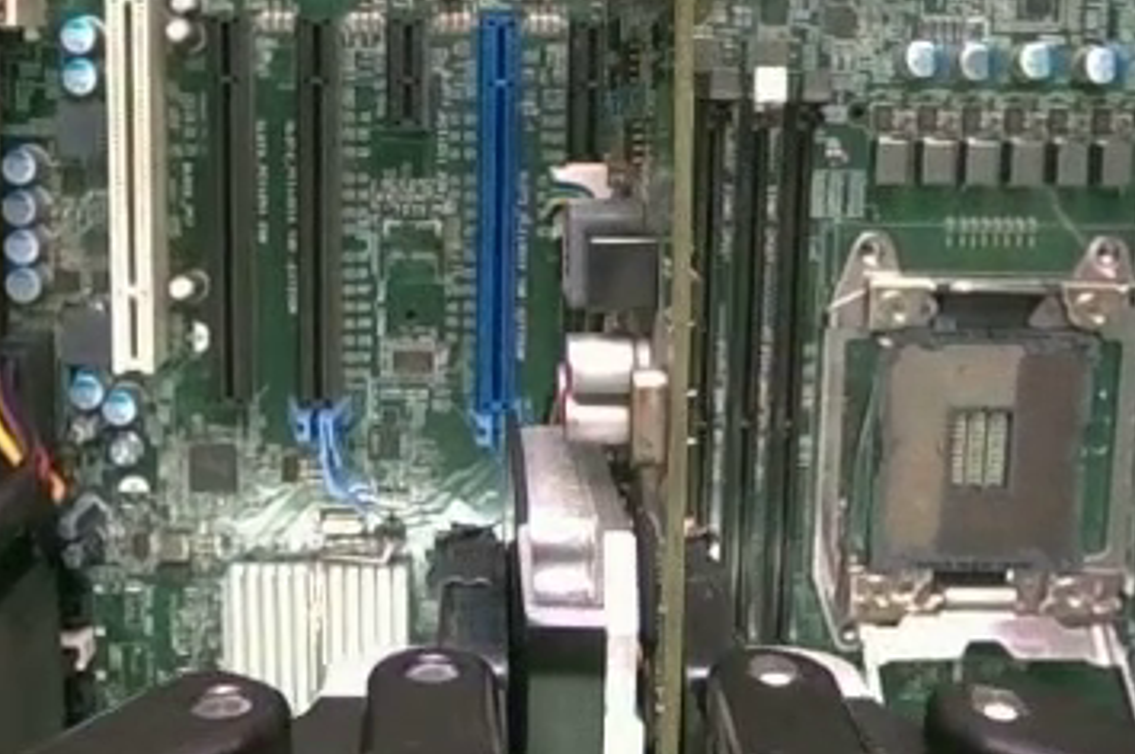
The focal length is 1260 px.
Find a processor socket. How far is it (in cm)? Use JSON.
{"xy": [963, 439], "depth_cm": 29.9}
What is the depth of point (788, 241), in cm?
29.2
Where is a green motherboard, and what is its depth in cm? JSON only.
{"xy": [394, 273], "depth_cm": 29.4}
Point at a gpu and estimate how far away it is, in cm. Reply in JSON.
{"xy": [570, 535], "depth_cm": 13.1}
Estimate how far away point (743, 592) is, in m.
0.300
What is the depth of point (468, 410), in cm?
29.7
